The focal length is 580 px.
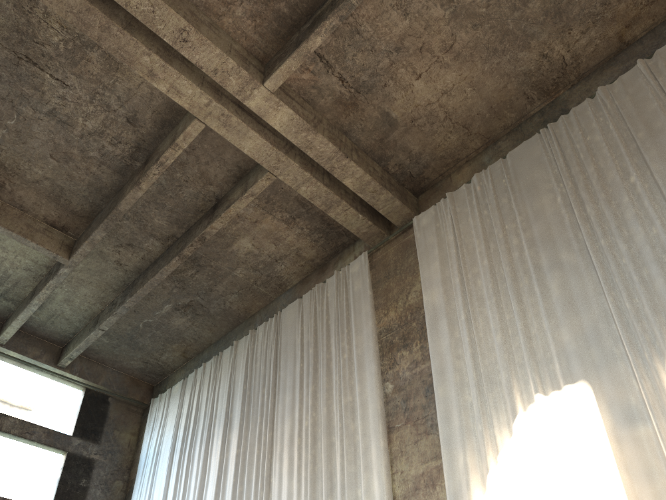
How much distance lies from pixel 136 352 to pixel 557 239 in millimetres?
10684

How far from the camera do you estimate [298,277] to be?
1255 cm

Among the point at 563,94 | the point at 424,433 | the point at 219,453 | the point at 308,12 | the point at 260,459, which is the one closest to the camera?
the point at 424,433

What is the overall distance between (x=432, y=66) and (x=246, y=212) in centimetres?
424

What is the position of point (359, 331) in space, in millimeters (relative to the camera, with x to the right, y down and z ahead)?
(463, 1393, 9939)

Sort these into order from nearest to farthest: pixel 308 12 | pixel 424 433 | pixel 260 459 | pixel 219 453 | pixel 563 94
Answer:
pixel 424 433 → pixel 308 12 → pixel 563 94 → pixel 260 459 → pixel 219 453

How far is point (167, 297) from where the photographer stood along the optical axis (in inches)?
511

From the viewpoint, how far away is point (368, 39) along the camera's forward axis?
29.4ft

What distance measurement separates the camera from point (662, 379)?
5829 mm

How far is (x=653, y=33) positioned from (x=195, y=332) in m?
10.7

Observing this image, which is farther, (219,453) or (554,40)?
(219,453)

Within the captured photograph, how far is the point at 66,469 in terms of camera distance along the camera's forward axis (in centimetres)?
1302

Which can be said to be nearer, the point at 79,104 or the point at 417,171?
the point at 79,104

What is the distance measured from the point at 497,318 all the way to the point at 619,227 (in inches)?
72.8

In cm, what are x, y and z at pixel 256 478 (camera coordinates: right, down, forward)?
(-136, 402, 993)

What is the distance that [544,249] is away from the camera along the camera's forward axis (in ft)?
26.0

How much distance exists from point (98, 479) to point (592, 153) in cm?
1252

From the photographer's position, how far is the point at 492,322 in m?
7.87

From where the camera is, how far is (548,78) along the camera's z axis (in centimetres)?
939

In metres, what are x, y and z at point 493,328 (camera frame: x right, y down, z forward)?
(2.17, 1.05, 7.80)

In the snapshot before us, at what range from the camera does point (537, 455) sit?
6.44 m

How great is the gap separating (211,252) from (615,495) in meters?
8.69
